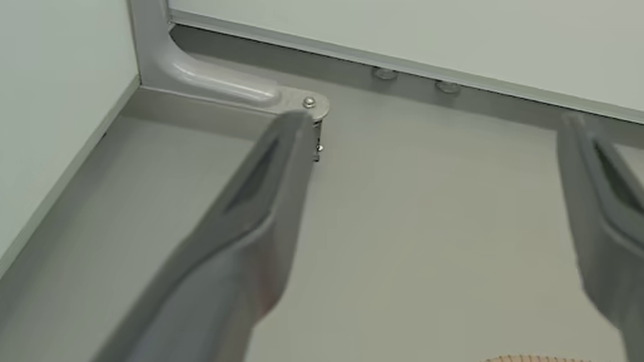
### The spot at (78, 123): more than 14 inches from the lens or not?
Yes

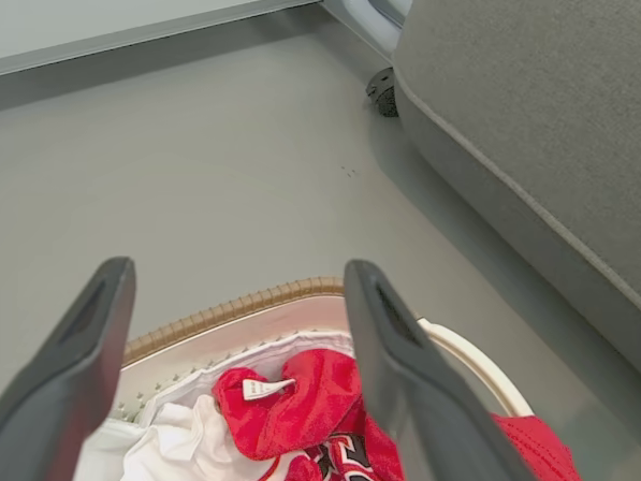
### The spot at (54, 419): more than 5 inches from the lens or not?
No

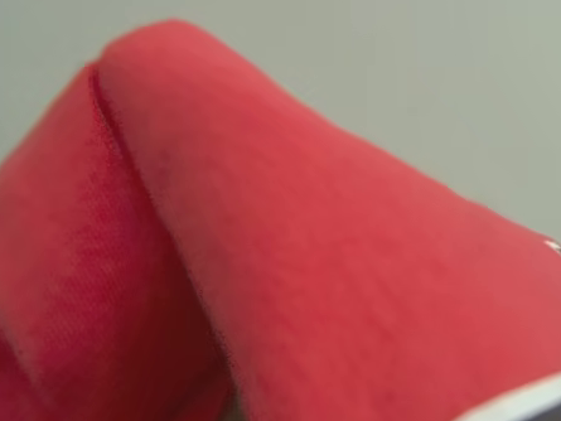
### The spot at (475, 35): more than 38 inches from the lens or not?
No

